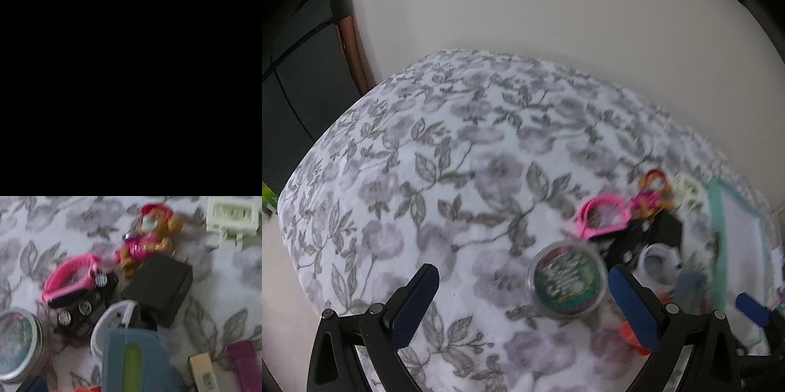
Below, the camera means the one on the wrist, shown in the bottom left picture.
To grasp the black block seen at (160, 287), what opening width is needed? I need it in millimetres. Looks like 45 mm.
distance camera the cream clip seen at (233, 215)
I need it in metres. It's about 0.234 m away.
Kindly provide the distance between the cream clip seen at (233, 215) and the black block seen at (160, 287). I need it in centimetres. Best guess: 11.0 cm.
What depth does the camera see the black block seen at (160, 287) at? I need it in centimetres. It's roughly 20.0 cm from the lens.
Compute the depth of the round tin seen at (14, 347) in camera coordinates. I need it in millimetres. Roughly 198 mm.
